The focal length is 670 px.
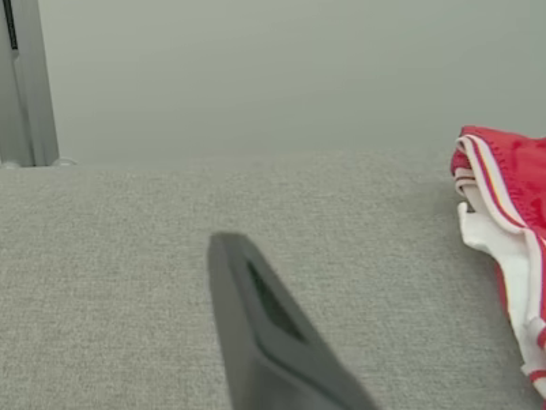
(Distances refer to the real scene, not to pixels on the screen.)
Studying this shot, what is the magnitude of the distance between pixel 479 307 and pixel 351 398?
280 millimetres

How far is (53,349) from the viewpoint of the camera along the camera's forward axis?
29.9 cm

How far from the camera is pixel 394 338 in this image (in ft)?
1.069

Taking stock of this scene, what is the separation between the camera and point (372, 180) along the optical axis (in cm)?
47.0

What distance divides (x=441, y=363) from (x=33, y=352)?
0.174 meters

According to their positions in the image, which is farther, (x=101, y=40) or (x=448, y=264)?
(x=101, y=40)

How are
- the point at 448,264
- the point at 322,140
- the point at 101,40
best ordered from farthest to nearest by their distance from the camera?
the point at 322,140 > the point at 101,40 > the point at 448,264

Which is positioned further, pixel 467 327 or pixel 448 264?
pixel 448 264

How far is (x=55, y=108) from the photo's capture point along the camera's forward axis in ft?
2.503

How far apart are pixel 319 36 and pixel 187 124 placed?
0.553ft

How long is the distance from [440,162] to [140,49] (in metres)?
0.374

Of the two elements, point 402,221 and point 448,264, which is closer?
point 448,264

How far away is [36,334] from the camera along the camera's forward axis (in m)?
0.306

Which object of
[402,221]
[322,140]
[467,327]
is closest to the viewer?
[467,327]

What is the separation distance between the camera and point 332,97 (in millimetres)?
800

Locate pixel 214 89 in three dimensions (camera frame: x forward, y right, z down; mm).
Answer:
(778, -64, -131)

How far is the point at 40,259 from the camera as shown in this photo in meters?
0.361

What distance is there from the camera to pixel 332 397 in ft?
0.276

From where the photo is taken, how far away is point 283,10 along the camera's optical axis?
74.4cm

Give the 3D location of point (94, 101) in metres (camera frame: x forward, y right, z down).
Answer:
(0.765, -0.200, -0.121)

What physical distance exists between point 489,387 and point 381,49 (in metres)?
0.530

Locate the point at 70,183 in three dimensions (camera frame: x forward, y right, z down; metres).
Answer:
(0.456, -0.137, -0.015)

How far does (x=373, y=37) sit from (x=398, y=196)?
0.368 meters
